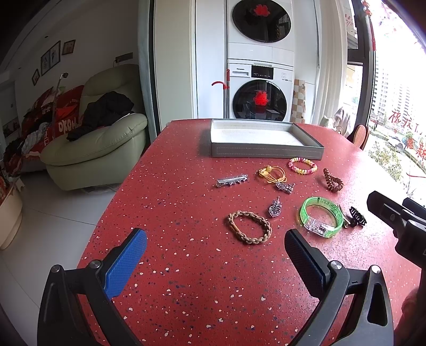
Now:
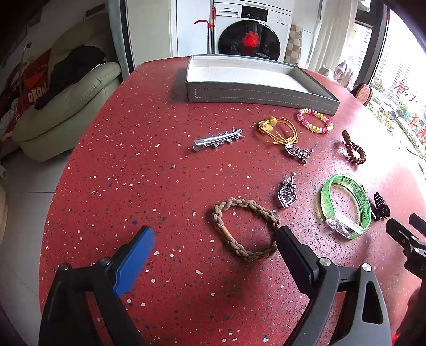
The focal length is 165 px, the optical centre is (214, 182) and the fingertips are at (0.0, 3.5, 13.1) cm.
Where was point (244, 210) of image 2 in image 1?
[247, 218]
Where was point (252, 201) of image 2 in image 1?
[252, 212]
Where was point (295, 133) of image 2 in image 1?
[284, 175]
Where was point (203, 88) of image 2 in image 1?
[222, 147]
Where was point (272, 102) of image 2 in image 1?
[270, 155]
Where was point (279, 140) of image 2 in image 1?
[272, 180]
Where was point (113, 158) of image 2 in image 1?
[160, 188]
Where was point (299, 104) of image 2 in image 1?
[291, 155]
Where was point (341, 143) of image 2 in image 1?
[323, 178]
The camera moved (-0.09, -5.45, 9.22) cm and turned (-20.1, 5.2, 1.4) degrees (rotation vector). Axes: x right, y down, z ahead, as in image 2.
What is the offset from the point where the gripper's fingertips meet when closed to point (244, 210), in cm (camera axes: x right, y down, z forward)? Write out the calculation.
Match in image 1: (247, 218)
Lens distortion: small
Corrected for the turn = (247, 218) rotated by (20.1, -5.2, -1.4) degrees = (231, 159)
Disparity in y = 159 − 210 = -51 px
Pixels from centre = 159 − 182 = -23 px
Depth = (focal length × move down − pixels from centre × move ahead) ÷ disparity = (165 × (-5.45) − (-23) × 9.22) ÷ (-51) = (-899.25 − (-212.06)) ÷ (-51) = -687.19 ÷ (-51) = 13.5 cm
Right of the camera = (x − centre x) × depth ÷ focal length = (244 − 214) × 13.5 ÷ 165 = 2.5 cm
Down from the camera = (y − centre y) × depth ÷ focal length = (210 − 182) × 13.5 ÷ 165 = 2.3 cm
From the fingertips = (right, down, depth) − fingertips = (2.5, 2.3, 13.5) − (0.0, 3.5, 13.1) = (2.5, -1.2, 0.4) cm
Would closing now pinch that exact spot? maybe
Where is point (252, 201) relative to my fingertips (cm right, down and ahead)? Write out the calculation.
Match in image 1: (252, 212)
Lens distortion: small
Corrected for the turn = (252, 212) rotated by (20.1, -5.2, -1.4) degrees = (236, 153)
Disparity in y = 153 − 201 = -48 px
Pixels from centre = 153 − 182 = -29 px
Depth = (focal length × move down − pixels from centre × move ahead) ÷ disparity = (165 × (-5.45) − (-29) × 9.22) ÷ (-48) = (-899.25 − (-267.38)) ÷ (-48) = -631.87 ÷ (-48) = 13.2 cm
Right of the camera = (x − centre x) × depth ÷ focal length = (252 − 214) × 13.2 ÷ 165 = 3.0 cm
Down from the camera = (y − centre y) × depth ÷ focal length = (201 − 182) × 13.2 ÷ 165 = 1.5 cm
From the fingertips = (right, down, depth) − fingertips = (3.0, 1.5, 13.2) − (0.0, 3.5, 13.1) = (3.0, -2.0, 0.1) cm
Would closing now pinch that exact spot? no
